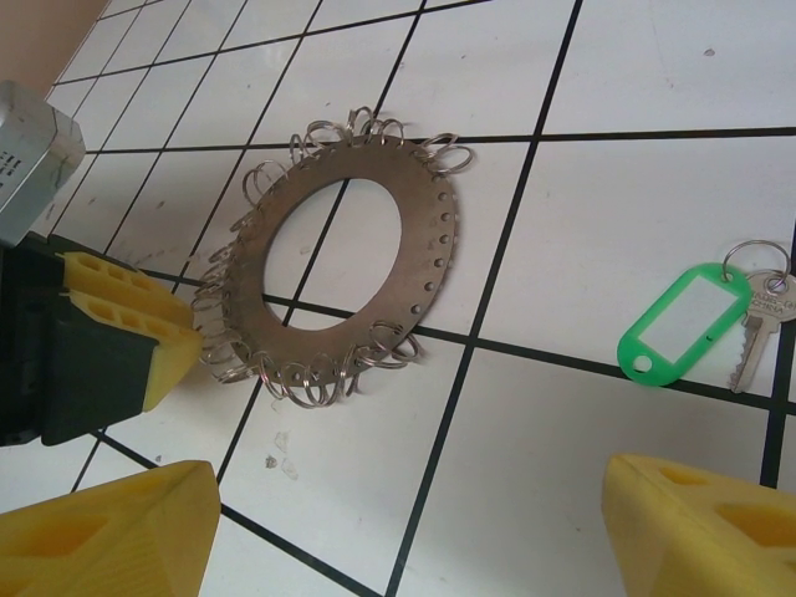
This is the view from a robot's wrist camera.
Would shoving the small key @ (772, 307) rightward bring it closer to the middle of the picture? No.
Tapping the small key @ (772, 307) on its left edge sends it which way, away from the centre or toward the centre of the image? Away from the centre.
